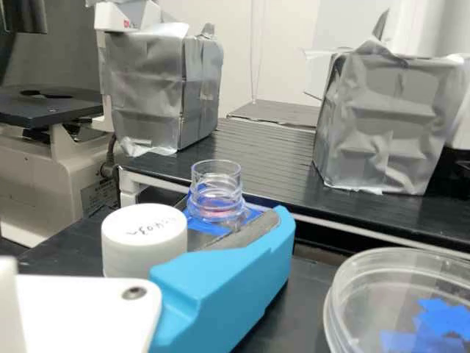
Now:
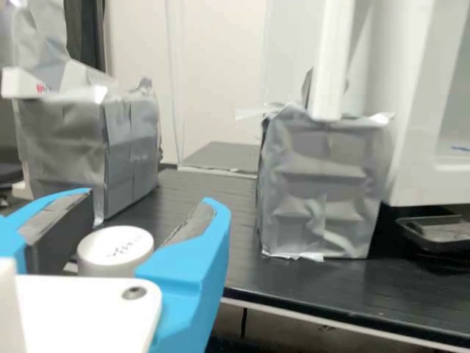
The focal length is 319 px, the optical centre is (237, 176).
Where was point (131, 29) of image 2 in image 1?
out of view
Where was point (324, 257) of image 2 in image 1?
[383, 192]
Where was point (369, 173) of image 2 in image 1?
[438, 113]
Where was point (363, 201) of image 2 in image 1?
[428, 140]
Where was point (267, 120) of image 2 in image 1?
[340, 58]
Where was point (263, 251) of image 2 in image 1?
[325, 183]
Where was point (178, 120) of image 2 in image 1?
hidden
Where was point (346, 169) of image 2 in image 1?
[417, 107]
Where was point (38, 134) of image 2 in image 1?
[122, 68]
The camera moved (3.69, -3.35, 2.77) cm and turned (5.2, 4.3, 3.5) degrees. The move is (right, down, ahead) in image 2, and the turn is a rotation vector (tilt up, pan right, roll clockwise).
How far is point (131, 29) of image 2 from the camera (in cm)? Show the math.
Same point in image 1: out of view, so can't triangulate
Depth by eye ≈ 111.6 cm
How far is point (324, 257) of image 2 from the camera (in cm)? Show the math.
Same point in image 1: (383, 192)
Lens distortion: small
Without the rotation = (383, 192) rotated by (-5.2, -4.3, -3.5) degrees = (357, 212)
Shift in y = 212 − 257 = -45 px
Pixels from centre = 212 − 176 = 36 px
Depth = (focal length × move down − pixels from centre × move ahead) ÷ shift = (319 × (-3.35) − 36 × 2.77) ÷ (-45) = (-1068.65 − 99.72) ÷ (-45) = -1168.37 ÷ (-45) = 26.0 cm
